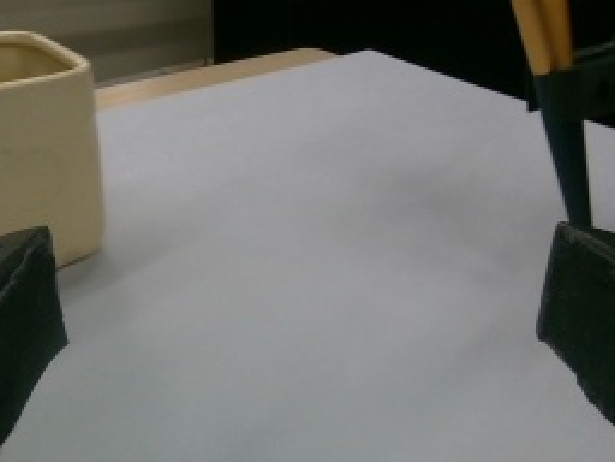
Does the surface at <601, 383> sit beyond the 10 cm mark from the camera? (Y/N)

N

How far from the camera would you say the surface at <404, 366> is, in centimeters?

Maybe 25.7 cm.

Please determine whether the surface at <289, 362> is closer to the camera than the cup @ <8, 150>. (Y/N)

N

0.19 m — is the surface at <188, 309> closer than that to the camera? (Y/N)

N

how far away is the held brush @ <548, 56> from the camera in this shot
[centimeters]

I'd estimate 23.2 cm.

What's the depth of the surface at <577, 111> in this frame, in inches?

Somewhere near 9.2 in.

